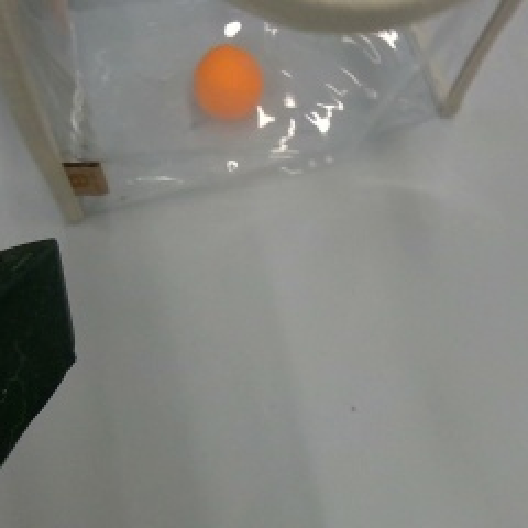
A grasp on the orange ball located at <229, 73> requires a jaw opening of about 4.3 centimeters.
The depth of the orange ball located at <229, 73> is 29.7 centimeters.
